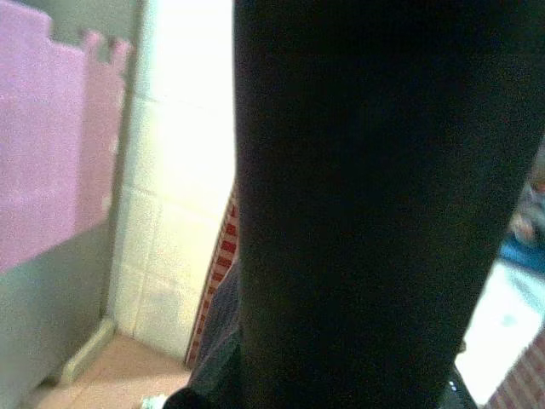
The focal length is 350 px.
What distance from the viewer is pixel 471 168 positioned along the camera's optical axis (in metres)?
0.056

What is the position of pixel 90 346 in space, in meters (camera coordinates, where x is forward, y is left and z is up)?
(0.936, 0.486, -0.387)

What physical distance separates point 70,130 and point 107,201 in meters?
0.224

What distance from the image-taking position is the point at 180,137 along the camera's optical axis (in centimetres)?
84.7

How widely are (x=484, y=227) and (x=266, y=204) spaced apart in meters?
0.039

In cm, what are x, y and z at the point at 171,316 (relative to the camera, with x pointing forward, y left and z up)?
(99.8, 28.6, -32.8)

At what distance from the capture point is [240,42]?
59 millimetres

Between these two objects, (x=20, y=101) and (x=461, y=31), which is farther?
(x=20, y=101)

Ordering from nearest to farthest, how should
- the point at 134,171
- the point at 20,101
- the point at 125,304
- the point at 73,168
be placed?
1. the point at 20,101
2. the point at 73,168
3. the point at 134,171
4. the point at 125,304

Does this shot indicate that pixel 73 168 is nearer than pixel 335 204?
No

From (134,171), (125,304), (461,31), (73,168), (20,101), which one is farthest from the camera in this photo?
(125,304)

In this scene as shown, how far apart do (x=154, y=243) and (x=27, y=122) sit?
483mm

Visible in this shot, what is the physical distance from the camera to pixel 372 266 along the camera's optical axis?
0.062 metres

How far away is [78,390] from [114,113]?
69.7 cm

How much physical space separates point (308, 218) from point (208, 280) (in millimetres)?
904

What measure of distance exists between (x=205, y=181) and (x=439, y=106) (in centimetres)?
82.9

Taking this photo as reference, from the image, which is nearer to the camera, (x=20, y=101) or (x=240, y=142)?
(x=240, y=142)

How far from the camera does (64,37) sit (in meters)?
0.537

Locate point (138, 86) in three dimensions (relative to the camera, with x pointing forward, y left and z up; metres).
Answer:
(0.837, 0.321, 0.280)

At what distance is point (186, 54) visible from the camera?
2.592 ft

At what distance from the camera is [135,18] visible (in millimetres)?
699

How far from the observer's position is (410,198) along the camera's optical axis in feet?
0.187

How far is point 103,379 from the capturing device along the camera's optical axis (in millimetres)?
923
